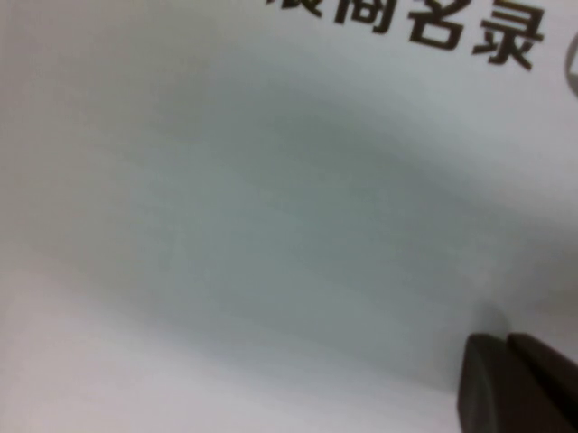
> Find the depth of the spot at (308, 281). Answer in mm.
The camera is 117 mm from the spot at (308, 281).
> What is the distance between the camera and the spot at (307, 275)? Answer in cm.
Roughly 11.7 cm.
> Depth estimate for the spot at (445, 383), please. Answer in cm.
Depth: 11.7 cm.
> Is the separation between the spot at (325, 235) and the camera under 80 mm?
no
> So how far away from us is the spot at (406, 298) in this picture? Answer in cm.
I'd estimate 11.5 cm.
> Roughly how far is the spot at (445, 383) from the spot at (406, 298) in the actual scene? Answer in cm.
2.0 cm
